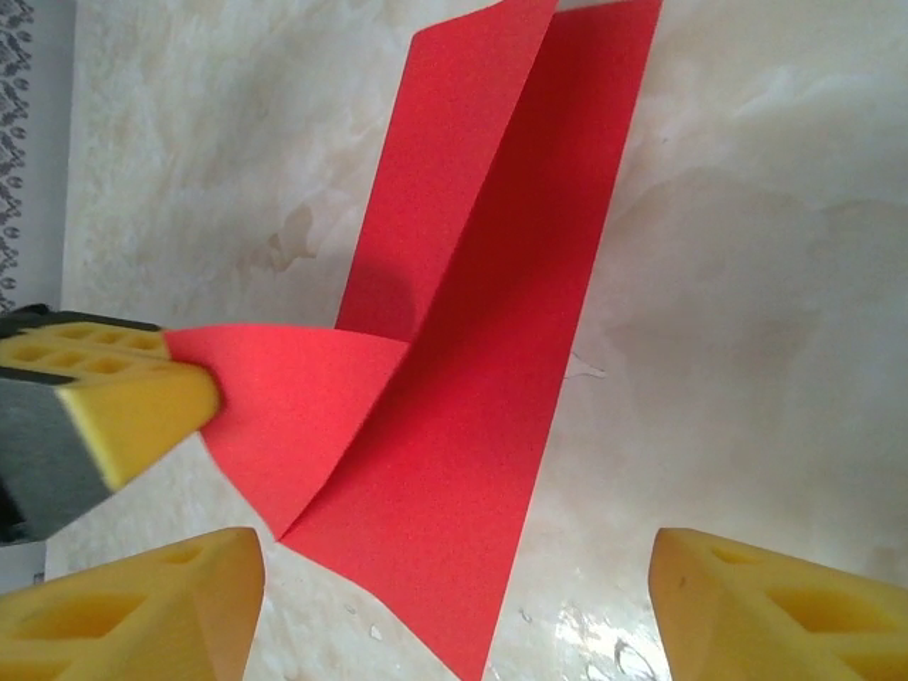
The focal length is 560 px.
Relative to my fingers, the red paper sheet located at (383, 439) is on my left.
Projected onto the approach axis, the distance from the fingertips to the red paper sheet comes to 0.089 meters.
